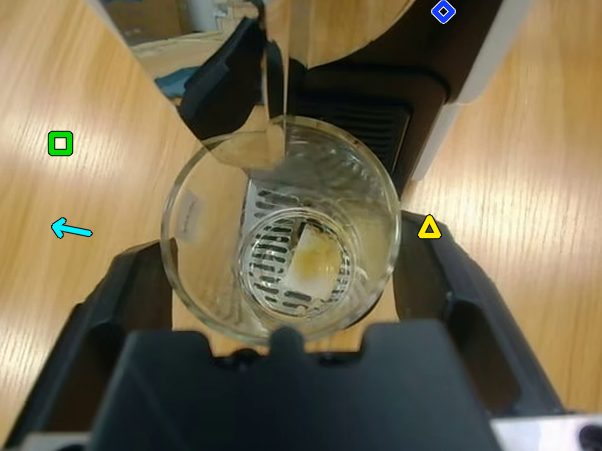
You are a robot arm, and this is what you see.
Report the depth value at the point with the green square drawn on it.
261 mm
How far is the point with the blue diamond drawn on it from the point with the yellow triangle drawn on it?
53 mm
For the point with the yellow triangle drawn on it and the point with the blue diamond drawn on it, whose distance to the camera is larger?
the point with the yellow triangle drawn on it
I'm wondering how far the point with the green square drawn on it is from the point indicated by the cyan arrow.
65 mm
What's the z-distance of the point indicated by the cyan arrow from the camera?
244 mm
